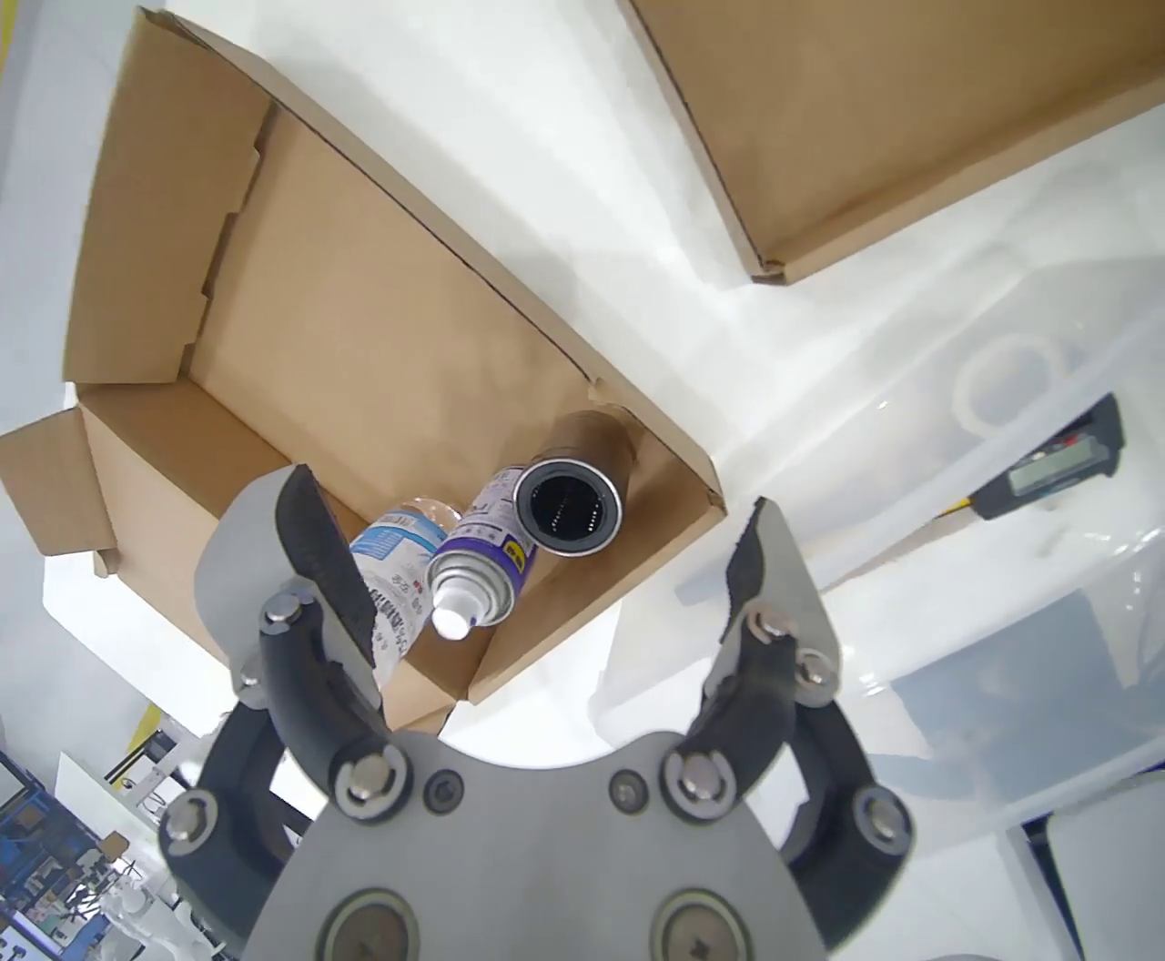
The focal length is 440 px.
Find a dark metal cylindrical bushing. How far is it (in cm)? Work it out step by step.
Position in the image: (572, 491)
Edge pixels: (525, 472), (626, 492)
Span in pixels = √((626 − 525)² + (492 − 472)²) = 103 px
Actual span ≈ 4.5 cm
Distance = focal length × actual span ÷ span in pixels = 440 × 4.5 ÷ 103 = 19.2 cm
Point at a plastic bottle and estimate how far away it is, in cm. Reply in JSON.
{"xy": [394, 551], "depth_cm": 24.1}
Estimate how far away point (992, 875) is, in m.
0.37
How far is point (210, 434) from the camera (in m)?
0.29
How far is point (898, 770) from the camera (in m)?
0.25
